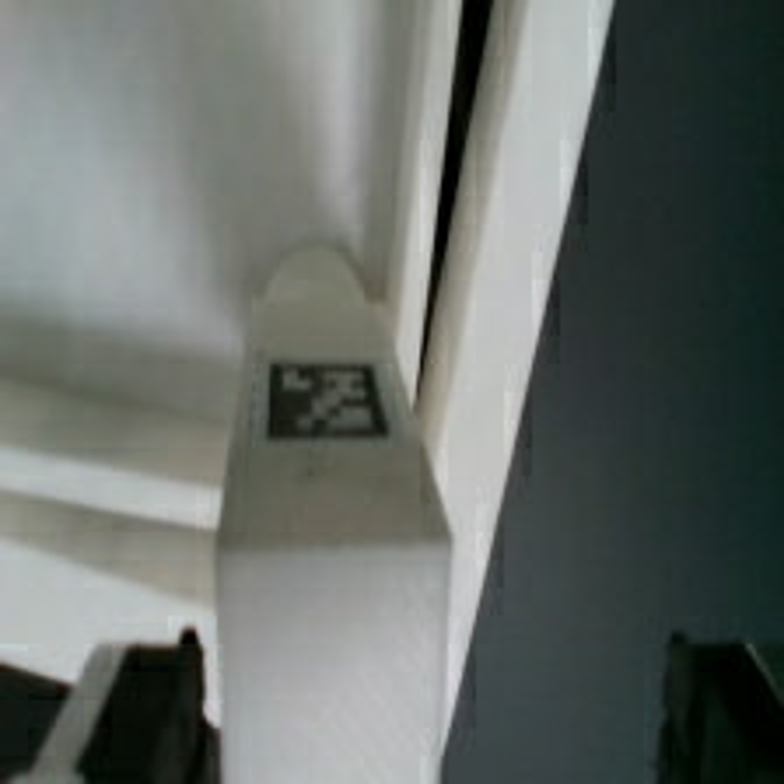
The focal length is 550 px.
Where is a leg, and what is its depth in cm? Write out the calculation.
Location: (334, 526)
Edges: (222, 512), (442, 512)
Span in pixels = 442 - 222 = 220 px
Real span ≈ 3.1 cm
Depth = focal length * real span / span in pixels = 550 * 3.1 / 220 = 7.8 cm
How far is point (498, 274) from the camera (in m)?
0.142
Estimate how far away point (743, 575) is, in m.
0.211
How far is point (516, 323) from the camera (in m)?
0.146
